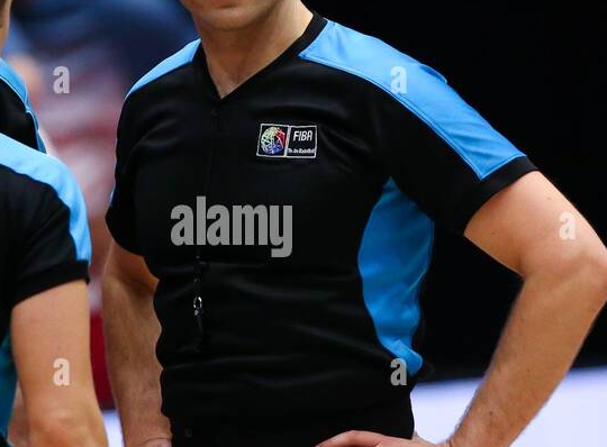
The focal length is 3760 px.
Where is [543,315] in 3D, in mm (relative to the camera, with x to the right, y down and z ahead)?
(370, 141, 5811)

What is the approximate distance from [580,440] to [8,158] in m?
3.79

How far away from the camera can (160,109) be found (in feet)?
20.2

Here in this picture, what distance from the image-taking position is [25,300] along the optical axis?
4.99 metres

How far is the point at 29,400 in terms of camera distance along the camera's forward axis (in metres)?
5.00

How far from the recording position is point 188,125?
606cm

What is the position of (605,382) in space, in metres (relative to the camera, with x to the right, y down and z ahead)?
(0.69, 0.36, 8.60)

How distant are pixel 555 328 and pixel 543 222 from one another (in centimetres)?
17

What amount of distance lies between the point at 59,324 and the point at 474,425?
1146 mm

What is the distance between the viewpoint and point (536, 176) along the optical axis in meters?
5.81

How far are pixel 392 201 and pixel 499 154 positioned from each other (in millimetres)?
221

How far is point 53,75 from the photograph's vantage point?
32.0ft

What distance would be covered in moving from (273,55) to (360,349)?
52 centimetres

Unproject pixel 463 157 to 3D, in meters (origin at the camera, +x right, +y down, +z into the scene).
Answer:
(0.25, -0.10, 5.78)

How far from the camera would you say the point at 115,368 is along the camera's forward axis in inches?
256

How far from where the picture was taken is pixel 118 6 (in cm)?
989

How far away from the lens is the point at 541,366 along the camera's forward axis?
5.86m
